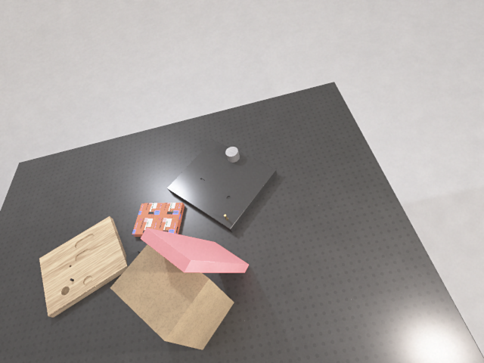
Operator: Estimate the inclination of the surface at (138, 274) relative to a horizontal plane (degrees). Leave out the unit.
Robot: 0
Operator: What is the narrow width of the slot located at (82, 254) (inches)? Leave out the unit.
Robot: 0.7
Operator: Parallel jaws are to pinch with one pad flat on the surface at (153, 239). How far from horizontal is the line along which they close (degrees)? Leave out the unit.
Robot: 72
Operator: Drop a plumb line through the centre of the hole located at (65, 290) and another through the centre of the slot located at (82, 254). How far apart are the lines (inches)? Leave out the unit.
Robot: 3.3
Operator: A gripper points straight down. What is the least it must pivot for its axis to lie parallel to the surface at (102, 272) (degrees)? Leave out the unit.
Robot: 90
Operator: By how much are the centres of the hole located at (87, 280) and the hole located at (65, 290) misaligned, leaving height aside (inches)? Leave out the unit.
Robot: 2.1
